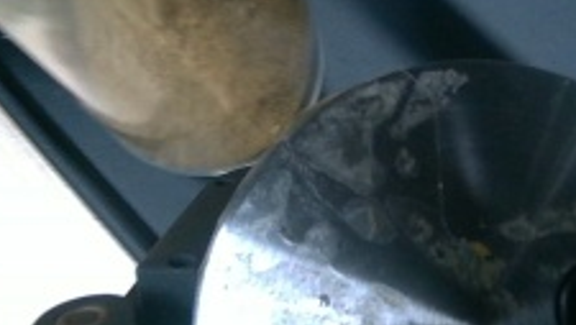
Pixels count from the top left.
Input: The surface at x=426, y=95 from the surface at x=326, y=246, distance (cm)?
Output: About 2.4 cm.
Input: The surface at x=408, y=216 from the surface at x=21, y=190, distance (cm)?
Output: About 22.4 cm.
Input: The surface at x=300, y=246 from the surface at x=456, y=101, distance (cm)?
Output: About 2.8 cm.
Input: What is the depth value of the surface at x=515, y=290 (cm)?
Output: Looks like 6.3 cm.
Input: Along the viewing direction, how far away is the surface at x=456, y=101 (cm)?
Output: It's 7.1 cm away.
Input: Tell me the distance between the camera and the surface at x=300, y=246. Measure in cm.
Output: The depth is 6.9 cm.
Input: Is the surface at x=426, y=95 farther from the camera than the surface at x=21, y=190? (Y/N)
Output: N.
